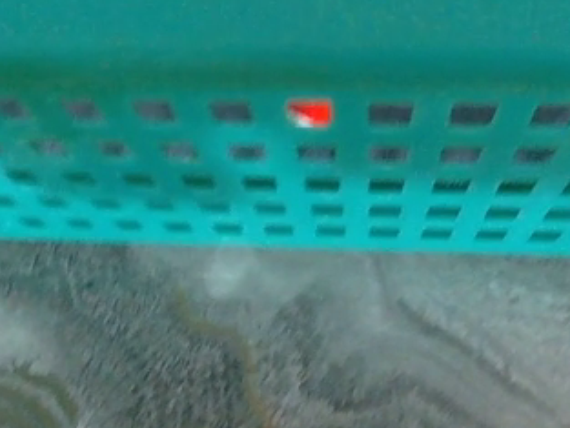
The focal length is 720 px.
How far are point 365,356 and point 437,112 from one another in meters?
0.07

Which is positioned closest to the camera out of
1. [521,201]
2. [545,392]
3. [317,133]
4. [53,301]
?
[317,133]

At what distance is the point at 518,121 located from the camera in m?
0.09

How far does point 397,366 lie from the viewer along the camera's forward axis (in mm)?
152

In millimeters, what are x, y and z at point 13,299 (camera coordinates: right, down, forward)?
(-63, 19, 169)

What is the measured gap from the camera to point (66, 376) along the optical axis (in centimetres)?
15.8

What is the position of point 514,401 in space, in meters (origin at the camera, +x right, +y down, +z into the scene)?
(0.046, 0.038, 0.146)

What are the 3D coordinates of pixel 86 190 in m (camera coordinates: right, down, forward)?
(-0.036, -0.004, 0.132)

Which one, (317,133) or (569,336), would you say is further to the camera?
(569,336)

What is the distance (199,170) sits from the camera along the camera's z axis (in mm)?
119

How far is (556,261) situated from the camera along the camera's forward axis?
160mm

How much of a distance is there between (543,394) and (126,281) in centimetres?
9.4

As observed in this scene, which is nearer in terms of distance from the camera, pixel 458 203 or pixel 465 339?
pixel 458 203

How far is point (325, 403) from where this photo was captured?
14.9 cm

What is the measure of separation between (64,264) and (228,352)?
46 mm

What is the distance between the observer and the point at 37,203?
141 mm

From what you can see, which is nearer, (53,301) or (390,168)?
(390,168)

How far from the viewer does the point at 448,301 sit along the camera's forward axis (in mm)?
158

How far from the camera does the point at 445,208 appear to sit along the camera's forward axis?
13.0 centimetres

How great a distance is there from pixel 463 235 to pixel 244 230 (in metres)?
0.04

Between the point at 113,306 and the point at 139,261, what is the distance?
0.040 feet

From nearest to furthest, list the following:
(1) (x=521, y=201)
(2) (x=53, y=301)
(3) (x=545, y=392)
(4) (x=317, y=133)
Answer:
(4) (x=317, y=133)
(1) (x=521, y=201)
(3) (x=545, y=392)
(2) (x=53, y=301)
